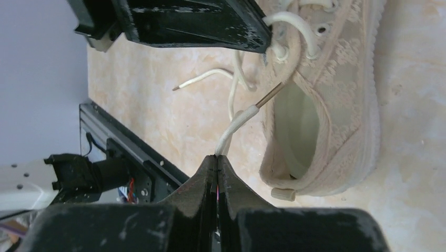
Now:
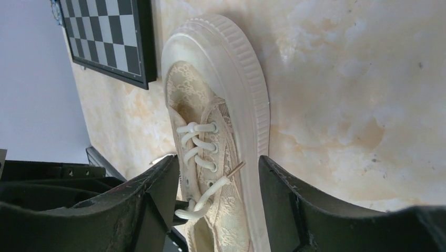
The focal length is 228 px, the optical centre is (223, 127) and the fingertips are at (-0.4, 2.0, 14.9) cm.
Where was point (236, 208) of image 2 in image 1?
[359, 55]
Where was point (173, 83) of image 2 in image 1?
out of view
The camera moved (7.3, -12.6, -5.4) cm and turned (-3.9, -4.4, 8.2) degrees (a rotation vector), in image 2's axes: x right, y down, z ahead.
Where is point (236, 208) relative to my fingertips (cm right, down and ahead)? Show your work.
Match in image 1: (359, 55)
Lens distortion: small
Corrected for the turn = (359, 55) rotated by (3.9, 4.4, -8.2) degrees = (374, 12)
Shift in y = 12 - 208 = -196 px
Pixels from centre = 12 - 127 = -115 px
Depth = (focal length × move down - pixels from centre × move ahead) / shift = (228 × (-12.6) - (-115) × (-5.4)) / (-196) = (-2872.8 - 621) / (-196) = -3493.8 / (-196) = 17.8 cm
Right of the camera = (x - centre x) × depth / focal length = (236 - 223) × 17.8 / 228 = 1.0 cm
Down from the camera = (y - centre y) × depth / focal length = (208 - 127) × 17.8 / 228 = 6.3 cm
From the fingertips = (right, down, depth) - fingertips = (1.0, 6.3, 17.8) - (-0.4, 2.0, 14.9) = (1.4, 4.3, 2.9) cm
Between the fingers? no
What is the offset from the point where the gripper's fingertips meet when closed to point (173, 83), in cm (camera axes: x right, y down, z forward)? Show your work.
Match in image 1: out of view, so can't triangulate
Estimated depth ≈ 19.5 cm
Right of the camera = (x - centre x) × depth / focal length = (173 - 223) × 19.5 / 228 = -4.3 cm
Down from the camera = (y - centre y) × depth / focal length = (83 - 127) × 19.5 / 228 = -3.8 cm
From the fingertips = (right, down, depth) - fingertips = (-4.3, -3.8, 19.5) - (-0.4, 2.0, 14.9) = (-3.9, -5.8, 4.6) cm
Between the fingers? no
